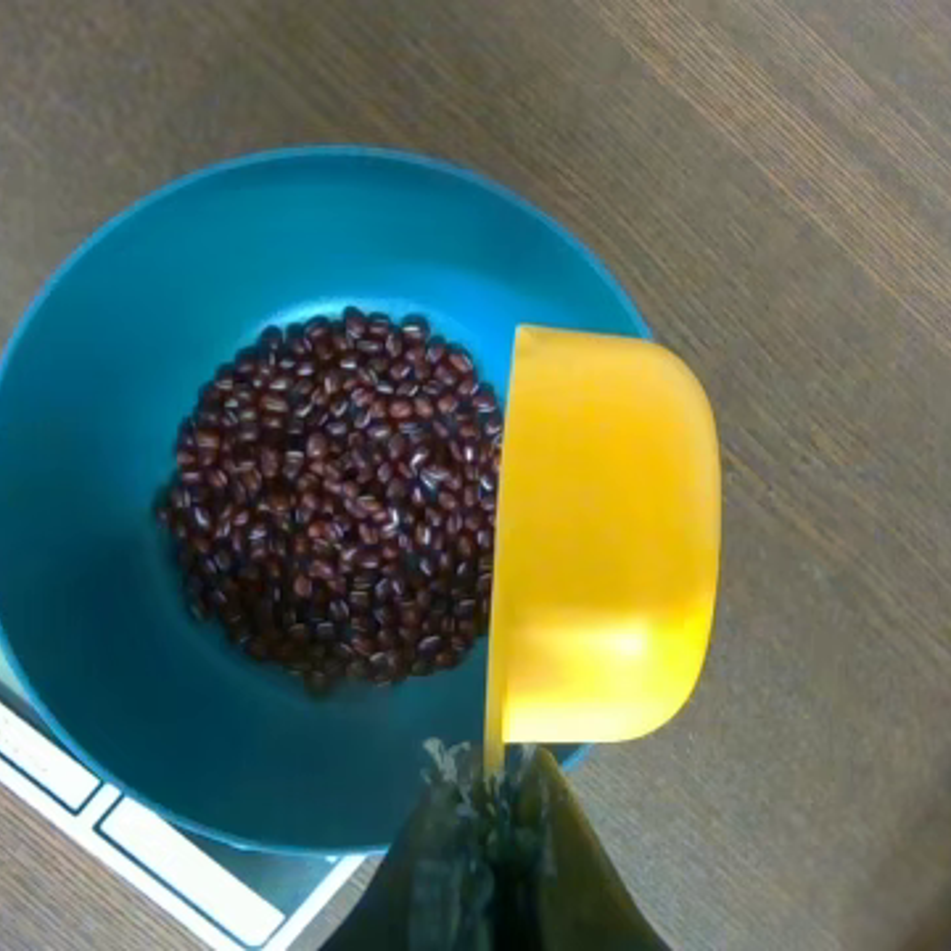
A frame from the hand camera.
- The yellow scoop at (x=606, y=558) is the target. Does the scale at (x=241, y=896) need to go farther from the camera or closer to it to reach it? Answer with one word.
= closer
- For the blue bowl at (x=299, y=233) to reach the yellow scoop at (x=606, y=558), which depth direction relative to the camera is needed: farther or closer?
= closer
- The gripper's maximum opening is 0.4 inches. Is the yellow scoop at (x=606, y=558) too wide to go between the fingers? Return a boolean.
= true
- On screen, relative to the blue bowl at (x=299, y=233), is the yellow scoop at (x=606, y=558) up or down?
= down
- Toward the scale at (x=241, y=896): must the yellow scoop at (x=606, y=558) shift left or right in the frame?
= left
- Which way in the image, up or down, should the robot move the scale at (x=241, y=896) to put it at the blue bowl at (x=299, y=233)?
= up
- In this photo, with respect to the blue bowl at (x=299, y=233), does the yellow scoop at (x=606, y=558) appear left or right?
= right
